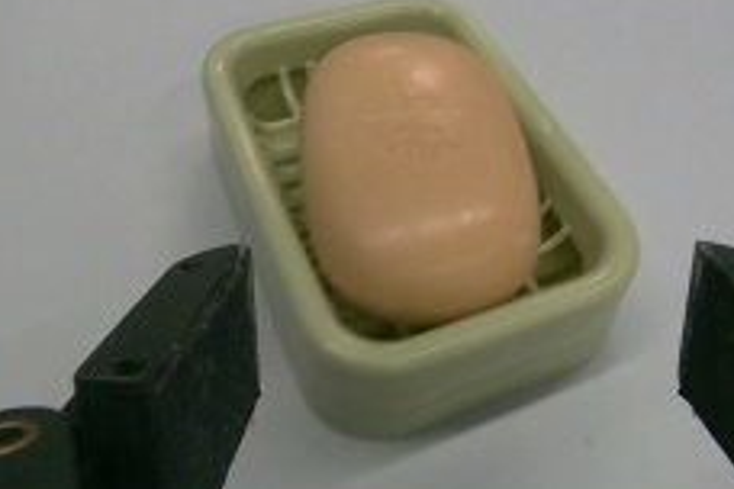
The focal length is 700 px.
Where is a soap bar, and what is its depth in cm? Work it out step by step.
Location: (416, 165)
Edge pixels: (302, 194), (529, 161)
Size in the image = √((529 - 302)² + (194 - 161)²) = 229 px
Physical size ≈ 5.4 cm
Distance = focal length · physical size / size in the image = 700 · 5.4 / 229 = 16.5 cm
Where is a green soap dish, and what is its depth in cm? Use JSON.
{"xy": [387, 378], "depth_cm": 14.7}
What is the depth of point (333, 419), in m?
0.165
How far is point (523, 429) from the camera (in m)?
0.169
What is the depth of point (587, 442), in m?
0.168
